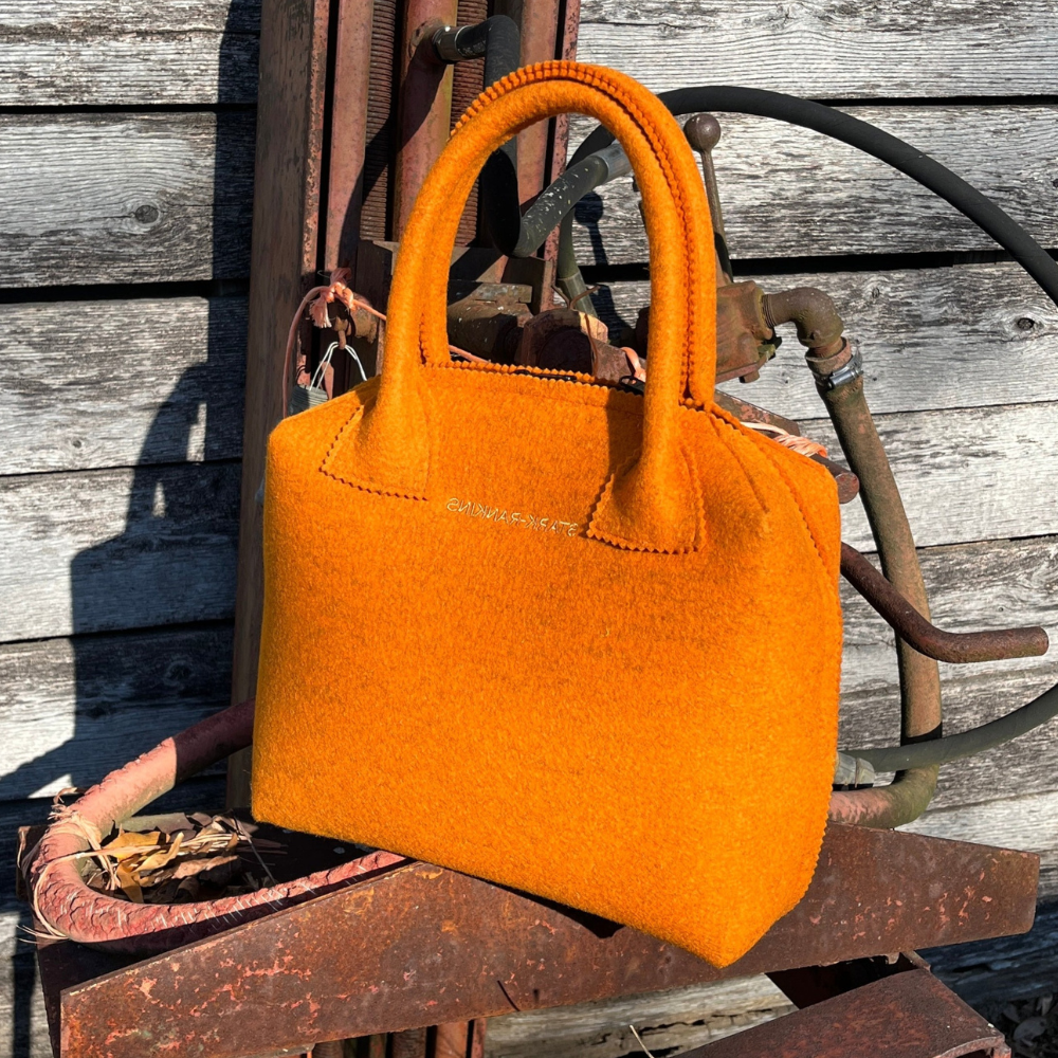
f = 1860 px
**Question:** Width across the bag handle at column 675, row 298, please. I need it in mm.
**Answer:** 155

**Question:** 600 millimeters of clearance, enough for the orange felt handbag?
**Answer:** Yes.

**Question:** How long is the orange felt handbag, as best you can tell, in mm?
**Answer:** 415

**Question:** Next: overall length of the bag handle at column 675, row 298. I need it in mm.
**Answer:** 228

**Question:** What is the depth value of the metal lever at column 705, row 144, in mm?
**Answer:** 1192

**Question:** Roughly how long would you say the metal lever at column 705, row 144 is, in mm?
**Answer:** 105

